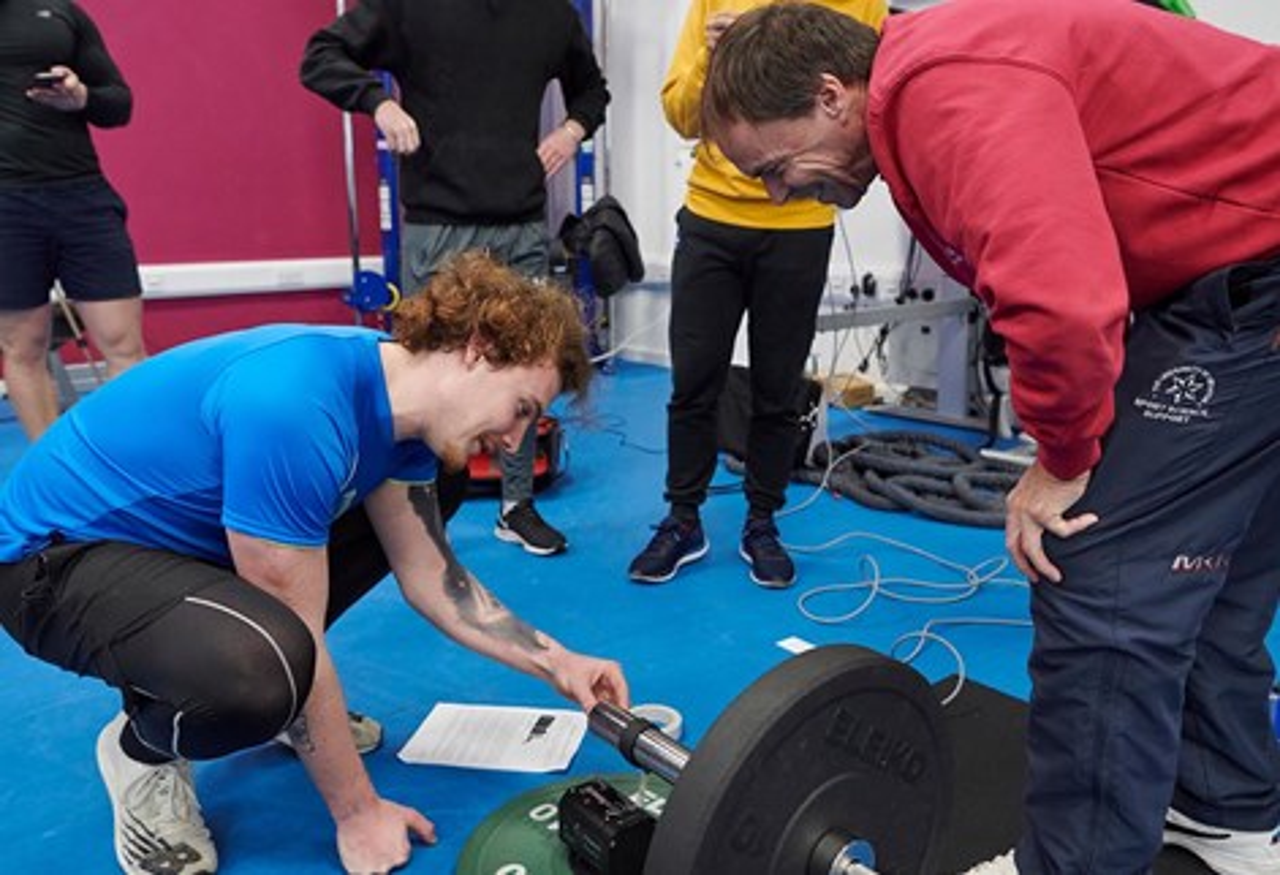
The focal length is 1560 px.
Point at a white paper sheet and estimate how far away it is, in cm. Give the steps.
Location: (495, 737)
Endpoints: (409, 740), (585, 732)
Apparent span = √((585 - 409)² + (740 - 732)²) = 176 px
Actual span ≈ 34.5 cm
Depth = focal length · actual span / apparent span = 1560 · 34.5 / 176 = 305.8 cm
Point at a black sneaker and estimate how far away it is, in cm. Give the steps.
Location: (669, 550)
Endpoints: (634, 580), (699, 525)
Apparent span = √((699 - 634)² + (580 - 525)²) = 85 px
Actual span ≈ 20.9 cm
Depth = focal length · actual span / apparent span = 1560 · 20.9 / 85 = 383.6 cm
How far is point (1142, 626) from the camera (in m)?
2.315
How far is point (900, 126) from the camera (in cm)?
222.5
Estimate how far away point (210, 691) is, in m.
2.490
